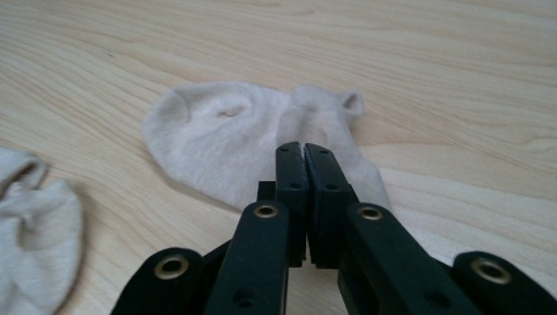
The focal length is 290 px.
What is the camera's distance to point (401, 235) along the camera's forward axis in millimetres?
63

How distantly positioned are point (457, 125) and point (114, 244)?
0.192 m

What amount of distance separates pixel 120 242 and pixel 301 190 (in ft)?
0.348

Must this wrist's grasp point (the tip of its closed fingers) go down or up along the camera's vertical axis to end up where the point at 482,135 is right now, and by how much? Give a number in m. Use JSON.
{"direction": "up", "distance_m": 0.018}

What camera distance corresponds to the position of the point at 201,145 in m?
0.131

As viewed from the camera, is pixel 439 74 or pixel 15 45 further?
pixel 15 45

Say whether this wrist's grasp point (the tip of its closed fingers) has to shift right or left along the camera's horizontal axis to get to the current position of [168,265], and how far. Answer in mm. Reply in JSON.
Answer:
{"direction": "left", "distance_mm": 32}

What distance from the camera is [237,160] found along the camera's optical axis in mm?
123

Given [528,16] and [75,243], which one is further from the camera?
[528,16]

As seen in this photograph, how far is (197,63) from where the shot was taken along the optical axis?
0.689 feet

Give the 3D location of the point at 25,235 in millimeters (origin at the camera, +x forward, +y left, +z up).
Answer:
(141, 126, -39)

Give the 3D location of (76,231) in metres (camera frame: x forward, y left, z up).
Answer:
(0.141, 0.100, -0.037)

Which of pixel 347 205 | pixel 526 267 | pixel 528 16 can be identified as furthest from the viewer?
pixel 528 16

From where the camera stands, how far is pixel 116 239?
5.39 inches

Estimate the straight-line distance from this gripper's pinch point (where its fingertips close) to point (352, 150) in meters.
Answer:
0.038

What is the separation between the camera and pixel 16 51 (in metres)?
0.239

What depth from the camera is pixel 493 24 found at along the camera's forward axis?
0.698 feet

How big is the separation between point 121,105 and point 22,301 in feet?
0.388

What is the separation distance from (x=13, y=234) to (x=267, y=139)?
0.137m

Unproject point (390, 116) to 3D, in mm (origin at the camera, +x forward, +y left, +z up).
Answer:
(169, -67, 24)

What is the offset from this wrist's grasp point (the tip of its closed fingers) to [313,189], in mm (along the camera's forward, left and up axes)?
(-30, -1, -3)

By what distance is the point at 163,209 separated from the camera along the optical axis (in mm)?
145

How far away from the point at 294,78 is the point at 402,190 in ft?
0.332

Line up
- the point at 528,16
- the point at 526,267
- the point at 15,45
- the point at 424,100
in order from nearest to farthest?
the point at 526,267 < the point at 424,100 < the point at 528,16 < the point at 15,45

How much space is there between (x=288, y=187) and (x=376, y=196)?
62mm

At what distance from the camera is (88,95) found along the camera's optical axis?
0.655ft

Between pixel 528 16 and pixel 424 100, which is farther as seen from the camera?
pixel 528 16
